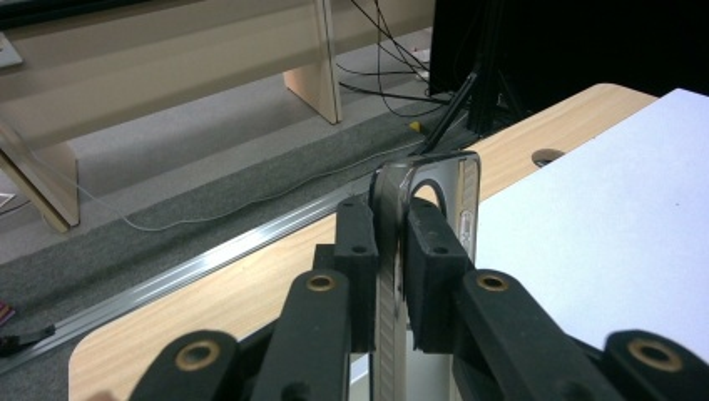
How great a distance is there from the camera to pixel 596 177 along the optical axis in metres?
0.40

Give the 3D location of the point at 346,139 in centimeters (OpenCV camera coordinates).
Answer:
(-3.4, -28.9, 169.9)

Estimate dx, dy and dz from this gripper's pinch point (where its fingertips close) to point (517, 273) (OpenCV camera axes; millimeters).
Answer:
(134, 56, 204)

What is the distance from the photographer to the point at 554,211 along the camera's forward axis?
1.206 ft

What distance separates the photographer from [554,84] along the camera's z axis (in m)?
1.26

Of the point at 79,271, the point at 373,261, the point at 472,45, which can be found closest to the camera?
the point at 373,261

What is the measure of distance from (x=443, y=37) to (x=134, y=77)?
45.30 inches

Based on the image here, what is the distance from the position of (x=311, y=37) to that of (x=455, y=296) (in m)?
1.60

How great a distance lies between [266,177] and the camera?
5.057 ft

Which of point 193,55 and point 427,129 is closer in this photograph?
point 193,55

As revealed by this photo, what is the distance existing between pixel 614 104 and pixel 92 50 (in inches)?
55.88

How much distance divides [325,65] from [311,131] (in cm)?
32.1

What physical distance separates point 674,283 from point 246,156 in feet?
5.22

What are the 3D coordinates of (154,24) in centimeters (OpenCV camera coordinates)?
(-66.5, -59.1, 120.0)

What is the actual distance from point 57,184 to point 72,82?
47.0cm

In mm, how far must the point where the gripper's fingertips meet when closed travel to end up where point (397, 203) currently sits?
15

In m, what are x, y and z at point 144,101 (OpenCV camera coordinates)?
(-0.768, -0.367, 1.321)

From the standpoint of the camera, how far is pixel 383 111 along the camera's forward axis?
1.86 meters

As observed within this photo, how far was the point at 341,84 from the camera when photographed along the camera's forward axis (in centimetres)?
211.1

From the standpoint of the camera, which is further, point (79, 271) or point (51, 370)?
point (79, 271)

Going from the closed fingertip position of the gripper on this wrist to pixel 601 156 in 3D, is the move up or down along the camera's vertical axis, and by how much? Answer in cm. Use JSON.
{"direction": "up", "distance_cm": 6.0}

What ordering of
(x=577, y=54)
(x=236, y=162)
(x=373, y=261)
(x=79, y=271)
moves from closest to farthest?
(x=373, y=261) < (x=577, y=54) < (x=79, y=271) < (x=236, y=162)

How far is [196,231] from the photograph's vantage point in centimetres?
134.9

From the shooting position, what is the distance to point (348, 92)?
2.04 m

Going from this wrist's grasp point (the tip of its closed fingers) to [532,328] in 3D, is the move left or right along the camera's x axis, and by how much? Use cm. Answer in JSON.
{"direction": "right", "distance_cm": 1.9}

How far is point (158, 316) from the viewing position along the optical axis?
0.34 metres

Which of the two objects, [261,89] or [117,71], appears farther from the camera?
[261,89]
